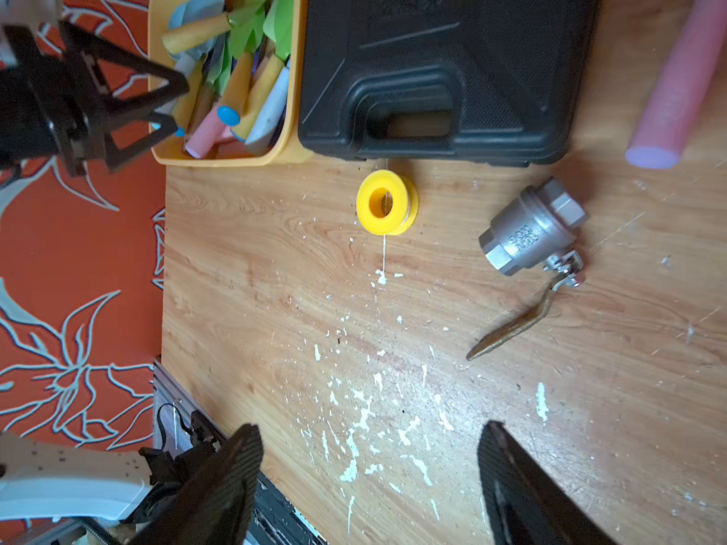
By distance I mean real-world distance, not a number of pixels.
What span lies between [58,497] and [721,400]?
0.62 m

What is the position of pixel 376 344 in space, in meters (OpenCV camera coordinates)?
(0.015, 0.075, 0.341)

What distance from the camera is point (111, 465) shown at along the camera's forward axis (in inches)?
16.38

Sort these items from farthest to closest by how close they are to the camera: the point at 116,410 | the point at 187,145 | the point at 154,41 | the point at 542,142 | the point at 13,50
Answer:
1. the point at 116,410
2. the point at 154,41
3. the point at 187,145
4. the point at 13,50
5. the point at 542,142

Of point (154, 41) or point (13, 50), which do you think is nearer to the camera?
point (13, 50)

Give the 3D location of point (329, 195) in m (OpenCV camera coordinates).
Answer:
(-0.041, -0.087, 0.368)

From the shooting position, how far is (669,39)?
0.18 meters

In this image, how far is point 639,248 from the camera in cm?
20.0

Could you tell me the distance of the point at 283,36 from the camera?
363 millimetres

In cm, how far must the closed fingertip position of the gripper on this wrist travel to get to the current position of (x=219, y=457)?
4.3

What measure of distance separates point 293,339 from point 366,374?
0.13m

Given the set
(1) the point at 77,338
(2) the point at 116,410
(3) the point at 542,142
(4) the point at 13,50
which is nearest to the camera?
(3) the point at 542,142

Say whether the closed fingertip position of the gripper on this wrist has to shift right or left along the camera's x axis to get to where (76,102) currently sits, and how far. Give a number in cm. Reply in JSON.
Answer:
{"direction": "left", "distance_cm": 21.8}

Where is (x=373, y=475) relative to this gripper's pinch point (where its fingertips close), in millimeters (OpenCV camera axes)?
(9, 169, 260)

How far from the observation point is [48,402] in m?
0.62

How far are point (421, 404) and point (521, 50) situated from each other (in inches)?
11.19

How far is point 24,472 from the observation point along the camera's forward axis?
1.104ft

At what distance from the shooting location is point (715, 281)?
0.18 m

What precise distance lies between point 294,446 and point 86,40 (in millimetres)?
462

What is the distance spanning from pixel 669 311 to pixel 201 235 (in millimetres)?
627

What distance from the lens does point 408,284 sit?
0.31m

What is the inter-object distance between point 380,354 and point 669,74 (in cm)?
29.8

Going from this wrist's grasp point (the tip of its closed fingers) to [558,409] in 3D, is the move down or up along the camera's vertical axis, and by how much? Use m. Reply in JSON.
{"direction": "down", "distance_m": 0.051}

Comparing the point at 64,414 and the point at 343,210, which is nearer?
the point at 343,210

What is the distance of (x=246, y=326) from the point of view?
0.50m

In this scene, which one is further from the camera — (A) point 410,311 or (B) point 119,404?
(B) point 119,404

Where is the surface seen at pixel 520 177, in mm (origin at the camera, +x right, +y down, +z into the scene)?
(126, -71, 241)
